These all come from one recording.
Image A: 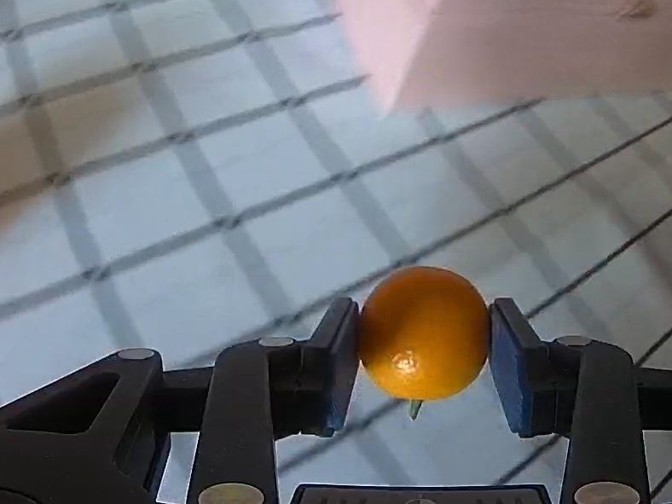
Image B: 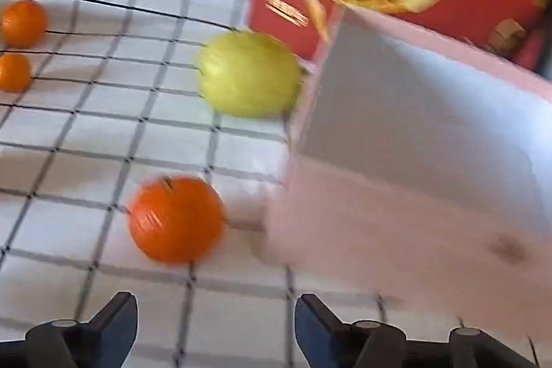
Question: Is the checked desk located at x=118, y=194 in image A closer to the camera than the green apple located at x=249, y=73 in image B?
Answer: Yes

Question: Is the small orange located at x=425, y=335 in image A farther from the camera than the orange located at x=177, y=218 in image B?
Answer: No

